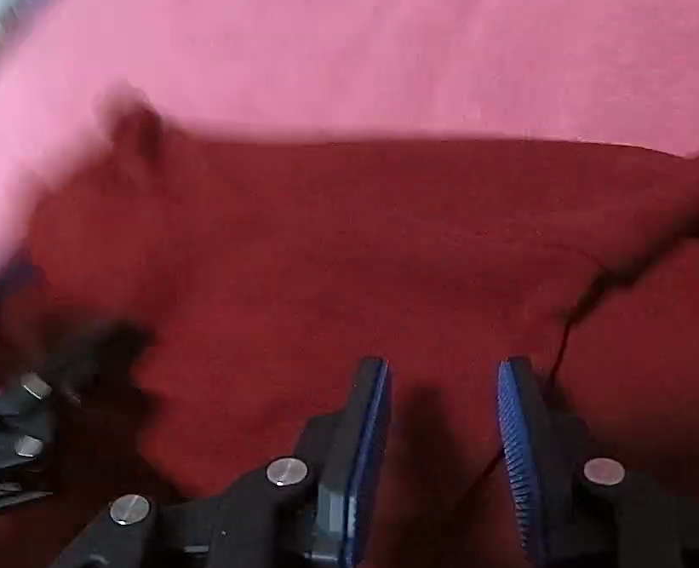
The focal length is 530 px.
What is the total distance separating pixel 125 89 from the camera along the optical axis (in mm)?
304

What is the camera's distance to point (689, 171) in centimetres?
12.4

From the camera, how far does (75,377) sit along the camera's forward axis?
15.7cm

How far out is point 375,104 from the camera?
201 mm

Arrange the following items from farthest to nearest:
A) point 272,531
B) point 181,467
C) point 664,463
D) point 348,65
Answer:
point 348,65 → point 181,467 → point 664,463 → point 272,531

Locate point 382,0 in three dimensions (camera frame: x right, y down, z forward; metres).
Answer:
(0.013, -0.143, 0.241)

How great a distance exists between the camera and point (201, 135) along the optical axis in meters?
0.234

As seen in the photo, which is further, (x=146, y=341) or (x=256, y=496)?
(x=146, y=341)

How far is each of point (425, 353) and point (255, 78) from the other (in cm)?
17.2

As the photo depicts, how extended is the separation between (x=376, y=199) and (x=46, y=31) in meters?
0.576

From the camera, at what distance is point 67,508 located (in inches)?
5.46

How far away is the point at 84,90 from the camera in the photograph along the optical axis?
338 millimetres

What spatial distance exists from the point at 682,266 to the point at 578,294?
30 mm

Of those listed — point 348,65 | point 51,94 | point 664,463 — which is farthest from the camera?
point 51,94

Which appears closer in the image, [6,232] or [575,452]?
[575,452]

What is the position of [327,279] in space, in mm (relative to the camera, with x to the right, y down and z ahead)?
(-7, -1, 163)

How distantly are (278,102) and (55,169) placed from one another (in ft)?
0.550

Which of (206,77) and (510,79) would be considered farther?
(206,77)

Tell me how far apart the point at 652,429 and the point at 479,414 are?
43 millimetres

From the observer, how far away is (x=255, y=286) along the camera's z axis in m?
0.173

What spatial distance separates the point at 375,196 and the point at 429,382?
0.215 ft

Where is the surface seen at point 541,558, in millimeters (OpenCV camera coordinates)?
(25, 39, 64)

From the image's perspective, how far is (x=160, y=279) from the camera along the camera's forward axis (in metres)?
0.190
